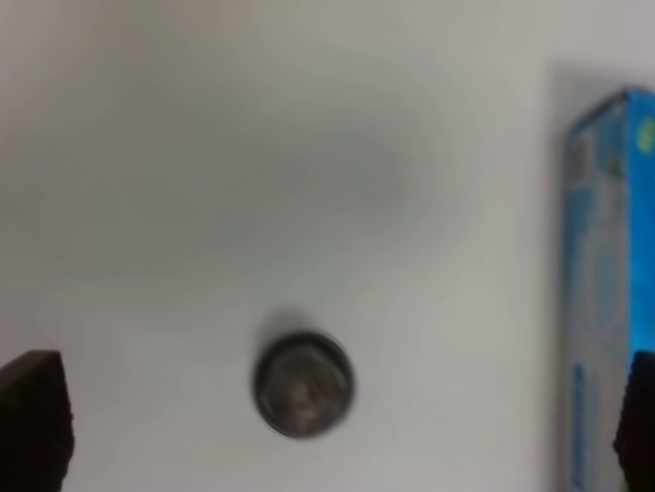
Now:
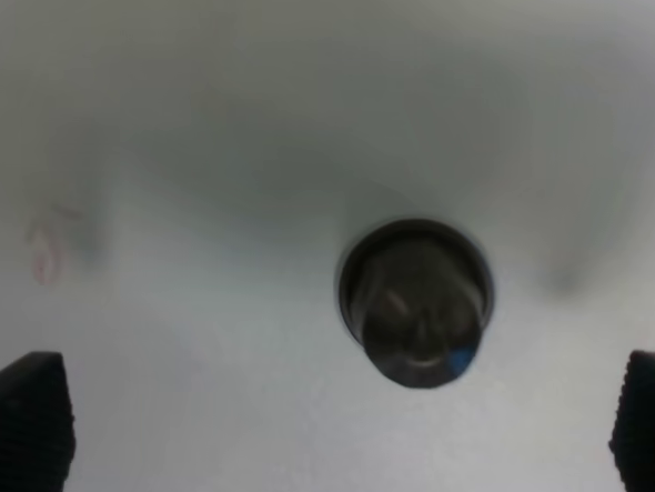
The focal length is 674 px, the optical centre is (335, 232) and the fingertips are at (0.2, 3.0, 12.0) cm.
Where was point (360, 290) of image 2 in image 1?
[267, 379]
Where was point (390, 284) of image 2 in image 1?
[284, 367]
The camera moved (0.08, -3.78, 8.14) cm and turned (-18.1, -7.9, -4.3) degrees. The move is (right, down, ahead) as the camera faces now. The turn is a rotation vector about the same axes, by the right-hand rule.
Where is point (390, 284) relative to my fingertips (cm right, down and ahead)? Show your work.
Same point in image 1: (284, 367)
Lens distortion: small
Corrected for the turn = (284, 367) rotated by (18.1, 7.9, 4.3) degrees = (376, 151)
Parallax in y = 151 - 284 = -133 px
Pixels from centre = 151 - 232 = -81 px
Depth = (focal length * move down - pixels from centre * move ahead) / parallax = (674 * (-3.78) - (-81) * 8.14) / (-133) = (-2547.72 - (-659.34)) / (-133) = -1888.38 / (-133) = 14.2 cm
Right of the camera = (x - centre x) * depth / focal length = (390 - 335) * 14.2 / 674 = 1.2 cm
Down from the camera = (y - centre y) * depth / focal length = (284 - 232) * 14.2 / 674 = 1.1 cm
Offset = (right, down, depth) - fingertips = (1.2, 1.1, 14.2) - (0.2, 3.0, 12.0) = (1.0, -1.9, 2.2) cm
Between the fingers? no
